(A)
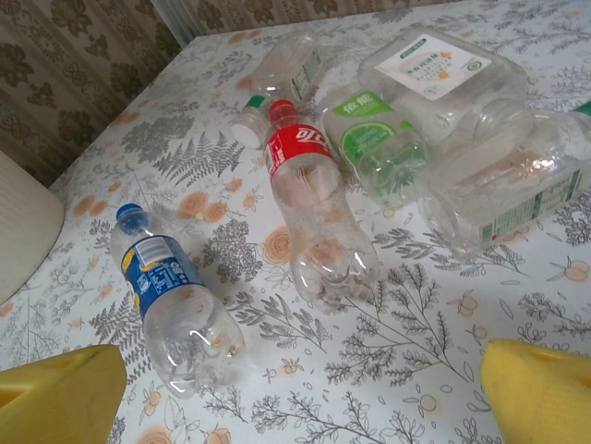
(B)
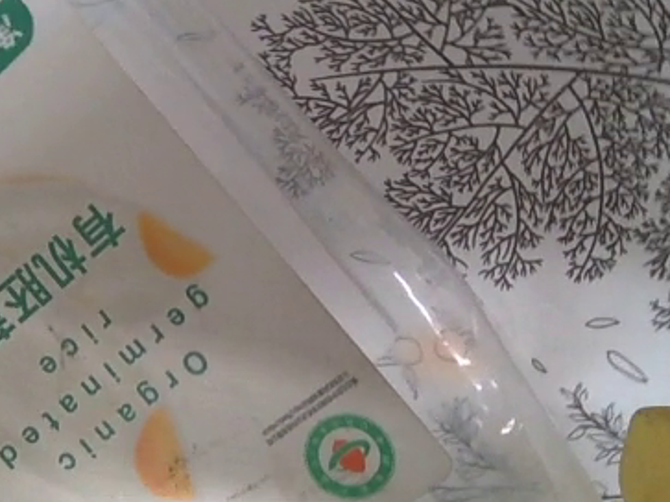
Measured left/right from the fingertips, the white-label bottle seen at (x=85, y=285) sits 23 mm left.
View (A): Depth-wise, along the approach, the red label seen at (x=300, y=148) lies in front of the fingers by 233 mm.
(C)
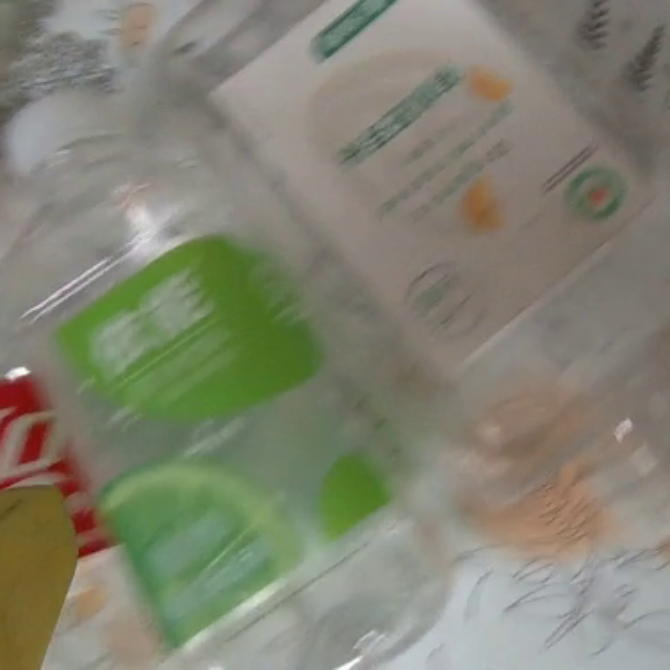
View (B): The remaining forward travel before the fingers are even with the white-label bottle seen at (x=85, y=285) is 9 mm.
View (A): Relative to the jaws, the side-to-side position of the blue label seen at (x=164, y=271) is 107 mm left.
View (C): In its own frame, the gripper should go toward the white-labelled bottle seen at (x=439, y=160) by 6 mm right and 24 mm up.
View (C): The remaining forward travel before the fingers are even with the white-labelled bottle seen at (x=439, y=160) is 78 mm.
